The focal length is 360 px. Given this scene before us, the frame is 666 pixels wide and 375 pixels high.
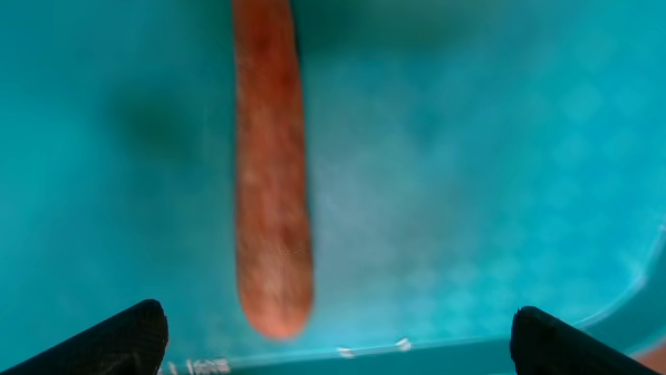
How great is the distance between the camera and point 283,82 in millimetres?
99

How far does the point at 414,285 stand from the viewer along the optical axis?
157 millimetres

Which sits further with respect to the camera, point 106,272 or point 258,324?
point 106,272

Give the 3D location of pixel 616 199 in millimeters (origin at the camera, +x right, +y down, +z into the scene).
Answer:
(111, 5, 138)

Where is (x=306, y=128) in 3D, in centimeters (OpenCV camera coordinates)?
(-0.9, -1.9, 12.0)

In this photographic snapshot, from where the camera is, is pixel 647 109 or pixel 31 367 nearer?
pixel 31 367

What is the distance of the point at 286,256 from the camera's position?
0.12 m

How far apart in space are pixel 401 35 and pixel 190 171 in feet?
0.27

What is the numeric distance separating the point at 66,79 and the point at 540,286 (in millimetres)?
197

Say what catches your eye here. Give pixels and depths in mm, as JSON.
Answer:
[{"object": "sausage", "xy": [270, 180], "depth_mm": 106}]

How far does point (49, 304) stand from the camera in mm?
157

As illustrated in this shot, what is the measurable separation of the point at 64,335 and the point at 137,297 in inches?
1.83

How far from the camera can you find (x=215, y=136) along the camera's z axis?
121 millimetres

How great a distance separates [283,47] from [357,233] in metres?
0.07

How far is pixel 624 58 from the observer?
0.366 ft

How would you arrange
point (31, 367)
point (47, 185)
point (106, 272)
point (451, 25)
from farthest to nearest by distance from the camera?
point (106, 272), point (47, 185), point (451, 25), point (31, 367)

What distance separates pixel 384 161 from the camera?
0.13m

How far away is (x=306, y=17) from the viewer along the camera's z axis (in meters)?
0.10
